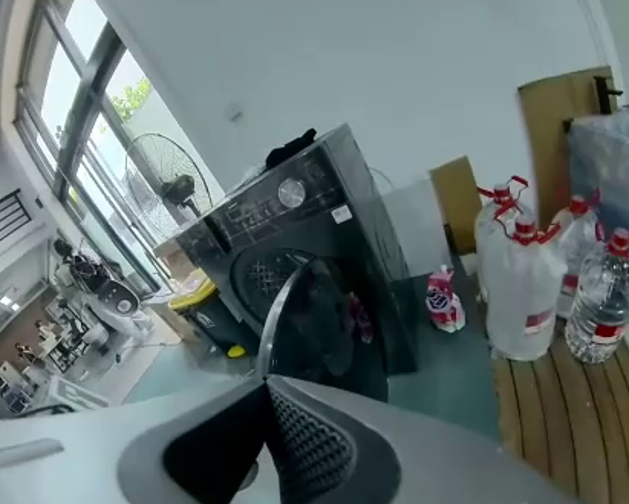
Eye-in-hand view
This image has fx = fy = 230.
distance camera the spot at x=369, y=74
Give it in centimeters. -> 96.7 cm.
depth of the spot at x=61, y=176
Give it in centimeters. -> 224.9 cm.
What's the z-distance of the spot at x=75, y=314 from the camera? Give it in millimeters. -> 3046 mm.
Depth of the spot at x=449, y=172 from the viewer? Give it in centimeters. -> 107.5 cm.
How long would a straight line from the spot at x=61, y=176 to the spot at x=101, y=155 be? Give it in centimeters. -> 138.5 cm.
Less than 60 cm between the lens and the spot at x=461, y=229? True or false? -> False.
